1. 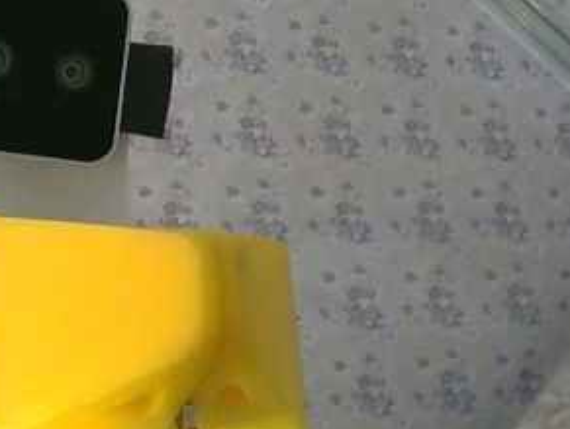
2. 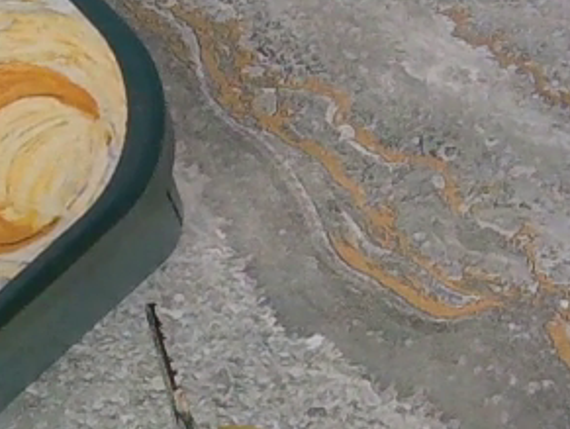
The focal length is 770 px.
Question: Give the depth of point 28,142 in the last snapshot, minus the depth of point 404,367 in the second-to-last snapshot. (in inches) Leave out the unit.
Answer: -27.2

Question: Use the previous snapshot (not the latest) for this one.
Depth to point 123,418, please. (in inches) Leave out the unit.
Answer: 3.3

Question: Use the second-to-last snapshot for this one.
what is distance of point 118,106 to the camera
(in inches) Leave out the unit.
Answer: 6.3

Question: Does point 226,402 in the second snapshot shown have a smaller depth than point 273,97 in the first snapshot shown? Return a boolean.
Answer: true

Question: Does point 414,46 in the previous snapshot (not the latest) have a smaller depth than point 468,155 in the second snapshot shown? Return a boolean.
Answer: false

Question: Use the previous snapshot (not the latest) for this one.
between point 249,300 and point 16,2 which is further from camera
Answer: point 16,2

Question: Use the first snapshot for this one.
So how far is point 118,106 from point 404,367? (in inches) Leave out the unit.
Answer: 26.4

